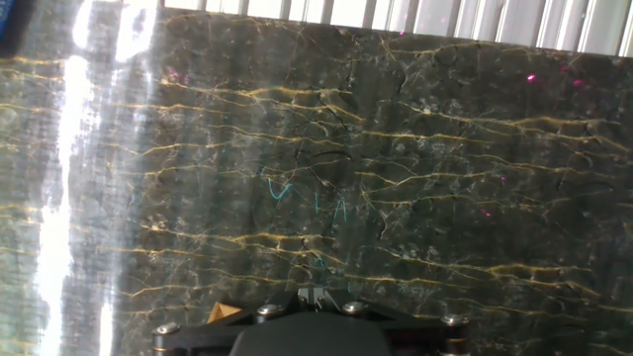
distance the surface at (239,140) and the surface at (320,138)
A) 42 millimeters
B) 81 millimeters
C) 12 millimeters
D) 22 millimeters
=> B) 81 millimeters
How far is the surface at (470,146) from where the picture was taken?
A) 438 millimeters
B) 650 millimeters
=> A) 438 millimeters
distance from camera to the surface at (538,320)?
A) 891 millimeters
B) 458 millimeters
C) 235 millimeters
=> B) 458 millimeters
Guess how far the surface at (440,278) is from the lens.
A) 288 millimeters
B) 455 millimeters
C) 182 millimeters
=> B) 455 millimeters
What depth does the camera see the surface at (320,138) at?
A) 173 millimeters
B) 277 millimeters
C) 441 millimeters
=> C) 441 millimeters
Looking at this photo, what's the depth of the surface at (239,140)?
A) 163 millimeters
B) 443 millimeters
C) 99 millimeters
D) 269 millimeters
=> B) 443 millimeters
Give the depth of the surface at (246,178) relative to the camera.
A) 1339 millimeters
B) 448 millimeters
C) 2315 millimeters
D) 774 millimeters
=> B) 448 millimeters
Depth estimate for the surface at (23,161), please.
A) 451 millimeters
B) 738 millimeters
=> A) 451 millimeters
